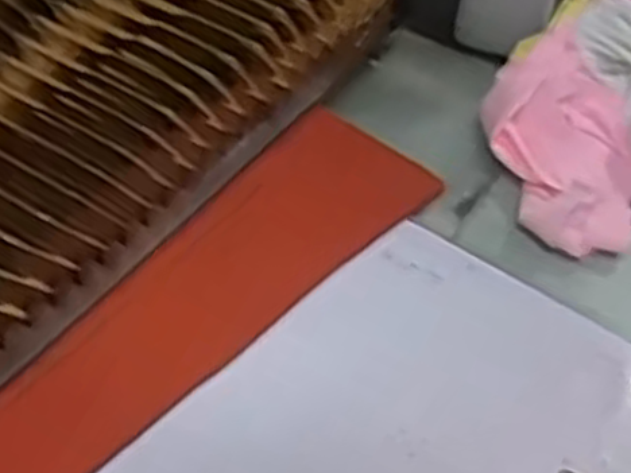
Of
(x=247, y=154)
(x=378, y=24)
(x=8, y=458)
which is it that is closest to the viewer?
(x=8, y=458)

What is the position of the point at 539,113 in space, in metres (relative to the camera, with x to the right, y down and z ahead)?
(0.123, -0.067, 0.550)

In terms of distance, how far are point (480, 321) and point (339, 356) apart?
2.73 inches

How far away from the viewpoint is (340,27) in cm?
52.5

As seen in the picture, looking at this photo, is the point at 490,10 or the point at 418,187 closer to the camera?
the point at 418,187

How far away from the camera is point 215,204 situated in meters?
0.493

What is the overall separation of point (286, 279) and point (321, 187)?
0.170 feet

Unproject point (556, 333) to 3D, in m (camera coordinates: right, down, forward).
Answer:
(0.111, 0.044, 0.467)

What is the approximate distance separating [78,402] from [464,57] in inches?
12.79

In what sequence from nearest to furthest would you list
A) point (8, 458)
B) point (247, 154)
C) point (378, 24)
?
point (8, 458) → point (247, 154) → point (378, 24)

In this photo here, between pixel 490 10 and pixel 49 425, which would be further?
pixel 490 10

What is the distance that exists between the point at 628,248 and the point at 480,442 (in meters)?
0.144

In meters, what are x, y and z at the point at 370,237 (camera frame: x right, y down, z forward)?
(0.028, 0.000, 0.517)

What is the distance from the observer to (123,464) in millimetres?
417

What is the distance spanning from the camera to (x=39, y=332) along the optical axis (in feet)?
1.378

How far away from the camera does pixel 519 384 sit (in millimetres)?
447

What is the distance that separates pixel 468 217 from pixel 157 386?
187 mm

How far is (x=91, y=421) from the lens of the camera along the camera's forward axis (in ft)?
1.419

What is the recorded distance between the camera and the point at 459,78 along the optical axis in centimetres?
61.6

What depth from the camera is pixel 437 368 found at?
1.487 ft

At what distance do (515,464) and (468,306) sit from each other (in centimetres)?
8.5

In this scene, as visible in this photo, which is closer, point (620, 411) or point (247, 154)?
point (620, 411)

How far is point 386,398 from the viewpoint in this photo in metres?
0.443
